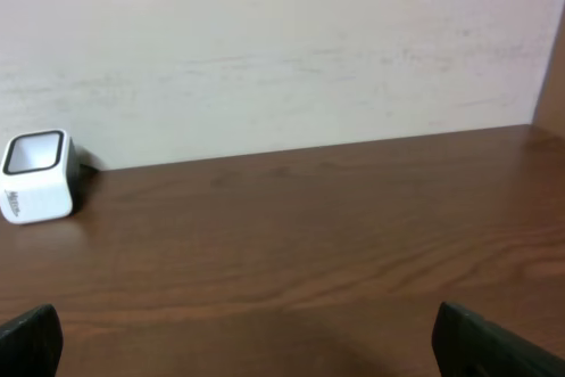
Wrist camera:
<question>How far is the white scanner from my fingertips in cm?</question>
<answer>About 44.1 cm straight-line.</answer>
